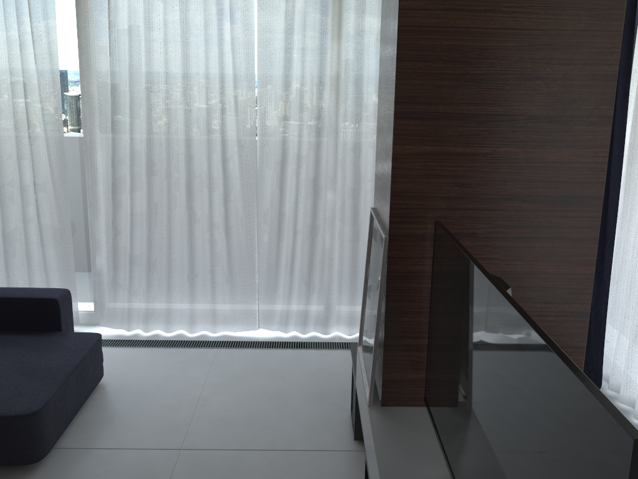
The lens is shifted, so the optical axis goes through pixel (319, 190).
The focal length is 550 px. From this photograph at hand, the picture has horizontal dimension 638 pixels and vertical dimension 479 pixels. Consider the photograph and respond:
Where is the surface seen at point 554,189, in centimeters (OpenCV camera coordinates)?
(87, 0, 203)

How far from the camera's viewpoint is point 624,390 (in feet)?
10.2

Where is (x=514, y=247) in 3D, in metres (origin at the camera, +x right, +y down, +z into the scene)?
(0.74, 0.21, 2.07)

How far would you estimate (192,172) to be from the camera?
367 centimetres

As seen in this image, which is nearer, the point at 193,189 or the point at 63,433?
the point at 63,433

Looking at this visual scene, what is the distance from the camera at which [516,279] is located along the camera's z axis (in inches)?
82.6

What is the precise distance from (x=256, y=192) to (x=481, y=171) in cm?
199

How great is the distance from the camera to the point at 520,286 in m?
2.10

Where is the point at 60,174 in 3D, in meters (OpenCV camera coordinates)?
(-1.76, -0.10, 3.75)

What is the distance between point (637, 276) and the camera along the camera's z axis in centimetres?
305

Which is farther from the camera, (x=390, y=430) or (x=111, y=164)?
(x=111, y=164)

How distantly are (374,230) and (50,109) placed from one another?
250cm

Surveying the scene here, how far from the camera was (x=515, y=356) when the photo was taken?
3.87 feet

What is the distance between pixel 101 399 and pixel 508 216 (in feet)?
8.00

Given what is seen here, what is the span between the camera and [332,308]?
3.89 metres

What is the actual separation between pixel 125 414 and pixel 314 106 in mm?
2139

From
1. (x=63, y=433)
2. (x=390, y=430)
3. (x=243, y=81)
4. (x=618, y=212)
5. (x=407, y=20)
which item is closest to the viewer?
(x=407, y=20)

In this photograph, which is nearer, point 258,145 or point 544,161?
point 544,161

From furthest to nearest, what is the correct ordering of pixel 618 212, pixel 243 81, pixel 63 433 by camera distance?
pixel 243 81, pixel 618 212, pixel 63 433

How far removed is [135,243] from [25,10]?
5.47ft

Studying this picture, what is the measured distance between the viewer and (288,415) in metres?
2.98

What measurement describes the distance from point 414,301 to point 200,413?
1542 mm

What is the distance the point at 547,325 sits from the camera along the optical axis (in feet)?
7.00
